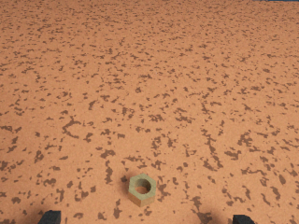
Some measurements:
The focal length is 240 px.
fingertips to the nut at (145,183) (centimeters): 2.0
